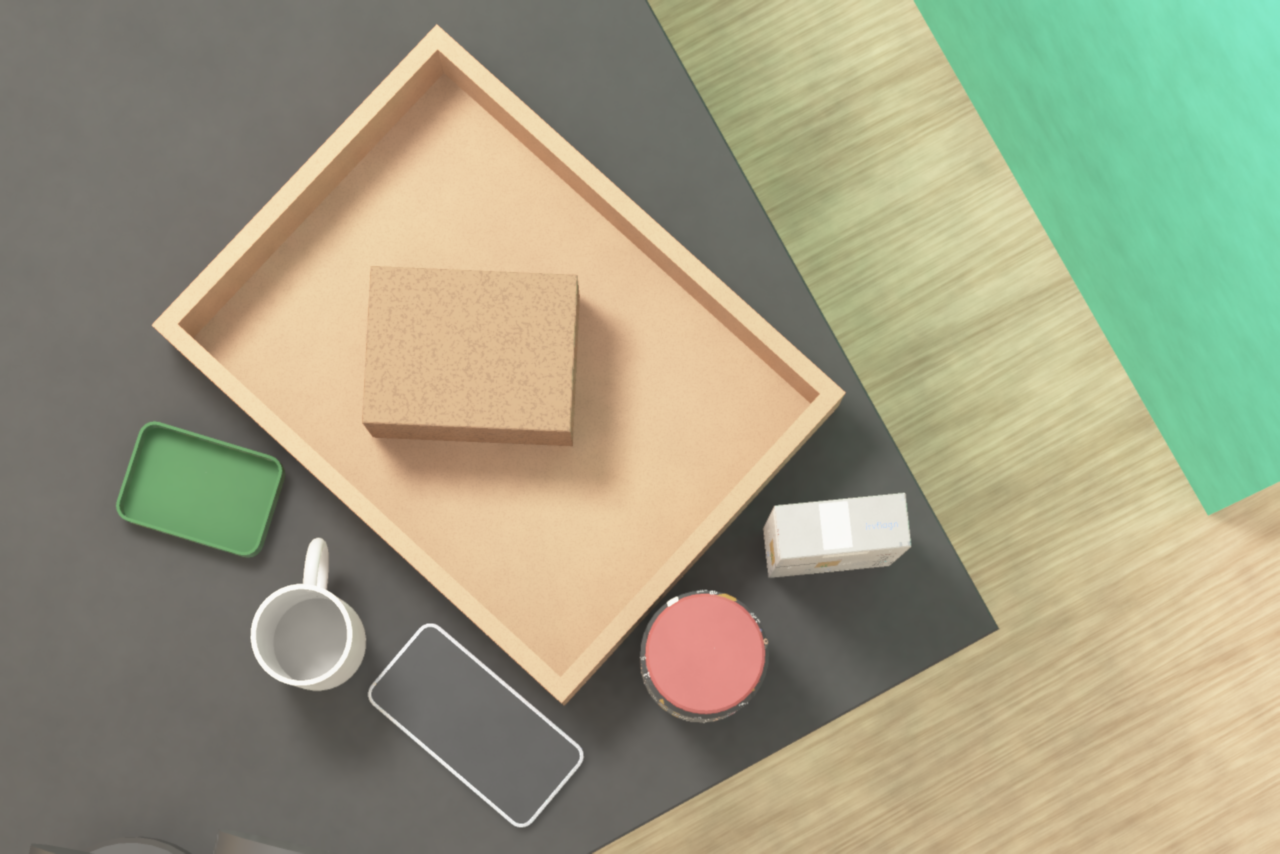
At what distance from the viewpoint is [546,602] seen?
2.152 m

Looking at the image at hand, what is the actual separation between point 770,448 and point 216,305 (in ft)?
1.390

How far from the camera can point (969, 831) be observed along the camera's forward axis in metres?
2.851

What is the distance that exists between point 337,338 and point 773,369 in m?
0.324

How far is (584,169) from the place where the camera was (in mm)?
2119

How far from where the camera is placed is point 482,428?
2081mm

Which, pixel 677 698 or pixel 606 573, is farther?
pixel 606 573

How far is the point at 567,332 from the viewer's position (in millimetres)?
2086

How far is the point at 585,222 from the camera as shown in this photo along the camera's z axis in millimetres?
2187

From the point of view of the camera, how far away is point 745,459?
7.105ft

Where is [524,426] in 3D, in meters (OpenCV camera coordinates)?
(-0.082, 0.000, 2.077)

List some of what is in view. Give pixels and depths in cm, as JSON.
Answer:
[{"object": "tray", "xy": [200, 489], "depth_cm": 216.2}, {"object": "mug", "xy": [309, 630], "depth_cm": 214.8}]

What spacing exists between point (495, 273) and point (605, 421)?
0.152m

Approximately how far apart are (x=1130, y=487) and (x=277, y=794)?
3.554ft

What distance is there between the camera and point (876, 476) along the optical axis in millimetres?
2167

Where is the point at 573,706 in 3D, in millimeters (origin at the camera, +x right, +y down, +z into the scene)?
(-49, 205, 2146)
